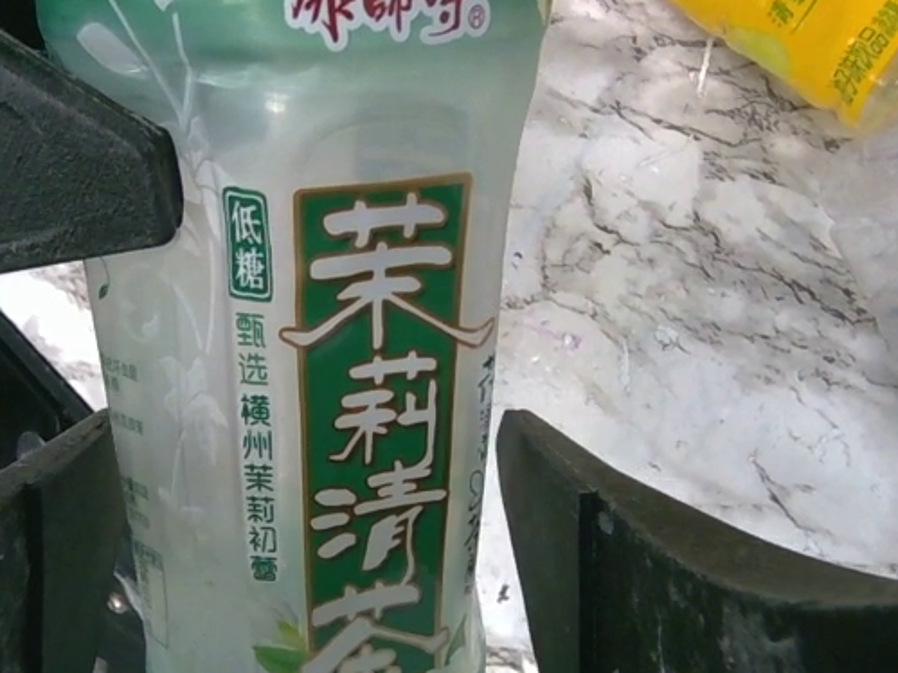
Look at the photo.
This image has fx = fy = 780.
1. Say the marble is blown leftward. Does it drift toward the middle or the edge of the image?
The middle.
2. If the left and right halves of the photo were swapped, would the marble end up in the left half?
Yes.
